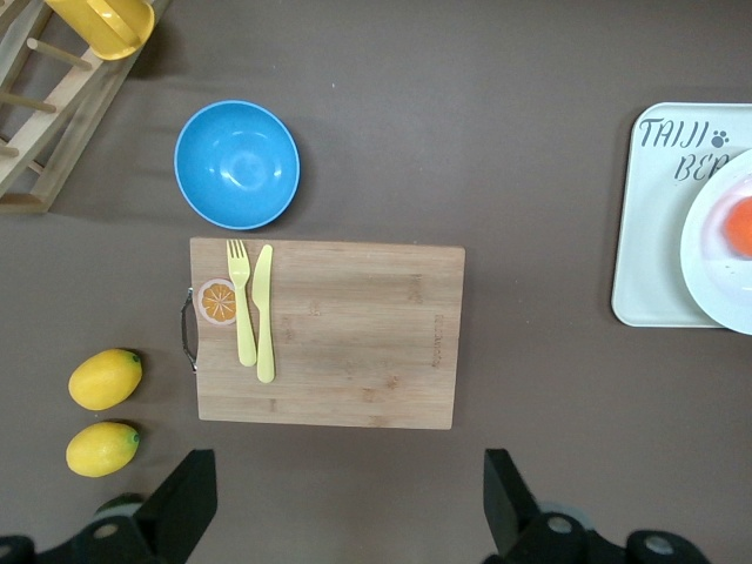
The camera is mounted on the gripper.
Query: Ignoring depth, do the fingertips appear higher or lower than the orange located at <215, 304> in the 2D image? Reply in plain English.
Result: The fingertips are lower in the 2D image.
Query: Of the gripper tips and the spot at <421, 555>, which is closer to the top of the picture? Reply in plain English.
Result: The gripper tips are nearer the top of the picture than the spot at <421, 555>.
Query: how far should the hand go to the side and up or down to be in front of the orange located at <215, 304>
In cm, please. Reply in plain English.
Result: About 19.0cm left and 0.6cm up.
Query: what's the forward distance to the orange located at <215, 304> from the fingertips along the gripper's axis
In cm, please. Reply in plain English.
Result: Roughly 39.1cm ahead of the tips.
